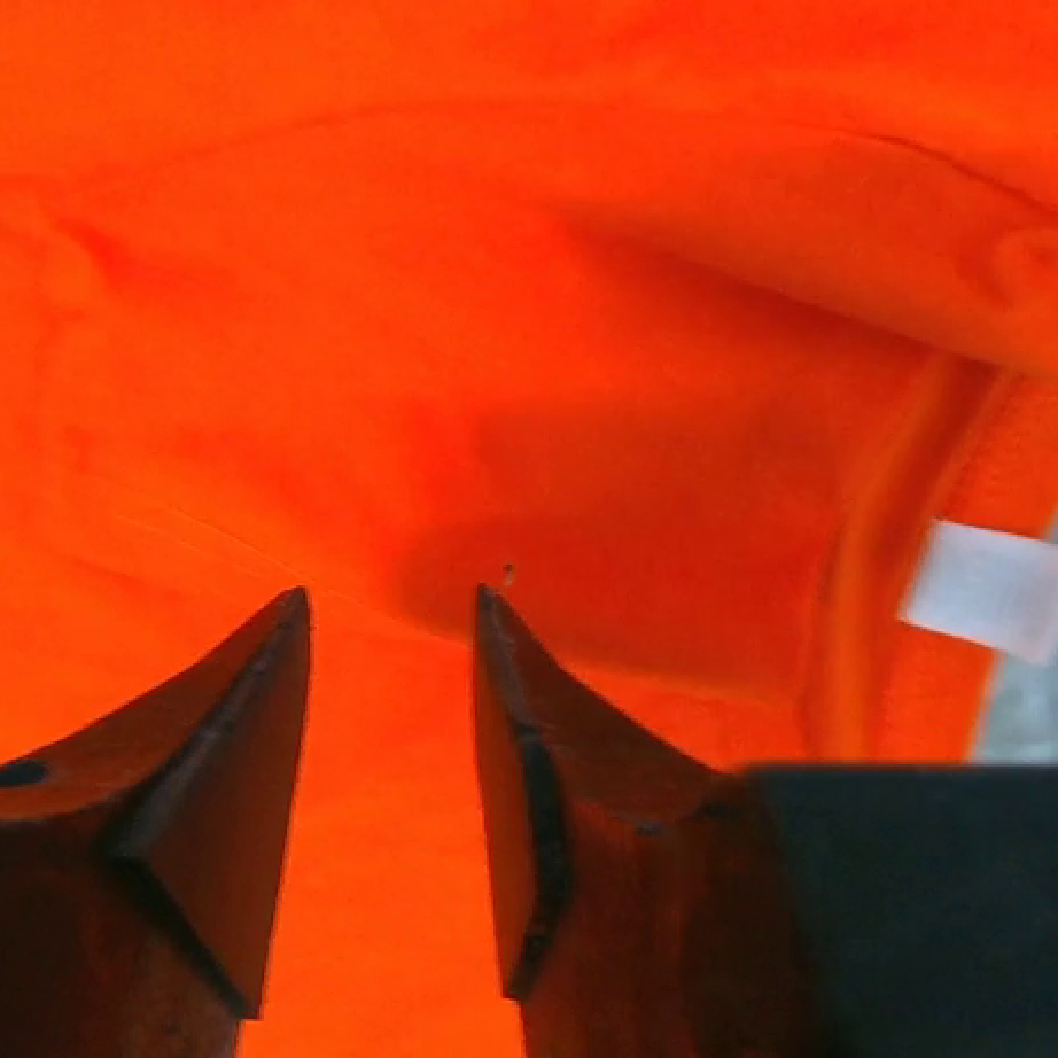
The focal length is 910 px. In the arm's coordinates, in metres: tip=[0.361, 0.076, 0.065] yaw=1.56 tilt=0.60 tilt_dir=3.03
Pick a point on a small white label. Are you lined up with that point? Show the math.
Small white label: at (994, 588)
Where the gripper would land if lowered vertically: (384, 522)
Gap right in the image ≈ 0.134 m
Gap up in the image ≈ -0.016 m
Image right, in the arm's axes = (cos(yaw), sin(yaw)) = (cos(1.56), sin(1.56)) = (0.011, 1.000)
Image up, in the arm's axes = (-sin(yaw), cos(yaw)) = (-1.000, 0.011)
Move = gap right × image right + gap up × image up = 0.134 × (0.011, 1.000) + (-0.016) × (-1.000, 0.011) = (0.017, 0.134) m
Target = tip + move = (0.361, 0.076) + (0.017, 0.134) = (0.378, 0.210) m
Distance to move = √(0.017² + 0.134²) = 0.135 m
Lined up (within 0.02 m)? 0.135 ≥ 0.02, so no
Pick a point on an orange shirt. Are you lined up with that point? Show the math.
Orange shirt: at (122, 299)
Where the gripper would land if lowered vertically: (384, 522)
Gap right in the image ≈ -0.053 m
Gap up in the image ≈ 0.048 m
Image right, in the arm's axes = (cos(yaw), sin(yaw)) = (cos(1.56), sin(1.56)) = (0.011, 1.000)
Image up, in the arm's axes = (-sin(yaw), cos(yaw)) = (-1.000, 0.011)
Move = gap right × image right + gap up × image up = -0.053 × (0.011, 1.000) + 0.048 × (-1.000, 0.011) = (-0.049, -0.052) m
Target = tip + move = (0.361, 0.076) + (-0.049, -0.052) = (0.312, 0.024) m
Distance to move = √((-0.049)² + (-0.052)²) = 0.071 m
Lined up (within 0.02 m)? 0.071 ≥ 0.02, so no
